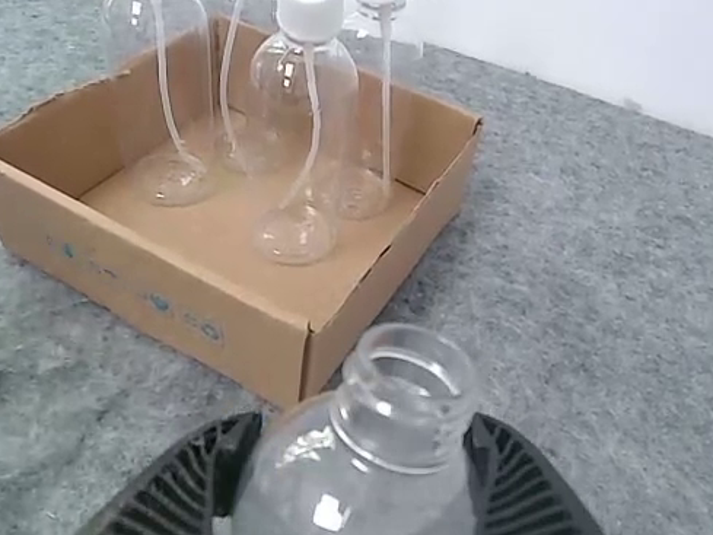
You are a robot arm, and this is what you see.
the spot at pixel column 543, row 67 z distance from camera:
0.449 meters
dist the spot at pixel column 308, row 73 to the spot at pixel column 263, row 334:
0.097 meters
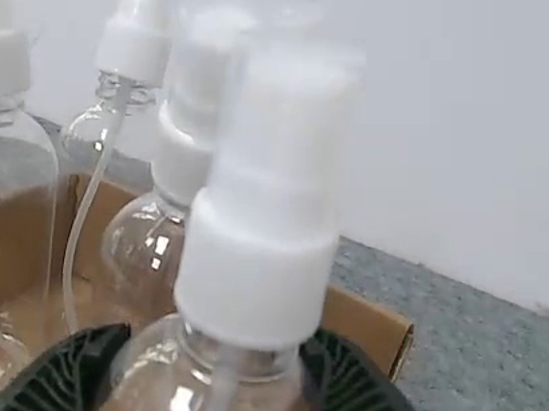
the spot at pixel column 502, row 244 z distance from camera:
0.357 meters
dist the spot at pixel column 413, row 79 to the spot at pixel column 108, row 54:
0.205 meters
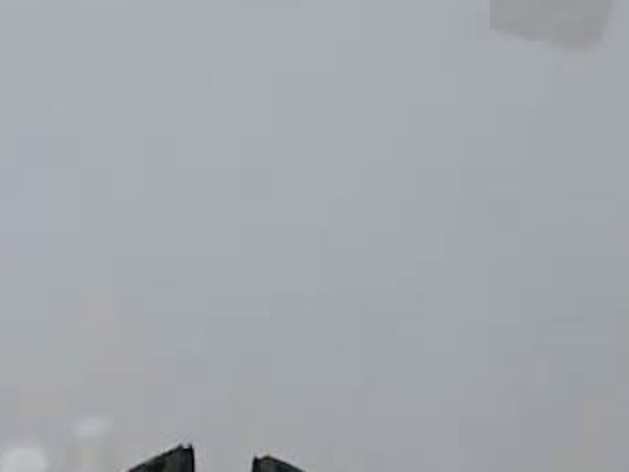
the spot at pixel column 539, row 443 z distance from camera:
0.459 meters
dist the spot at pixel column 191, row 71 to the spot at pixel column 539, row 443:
0.278 meters
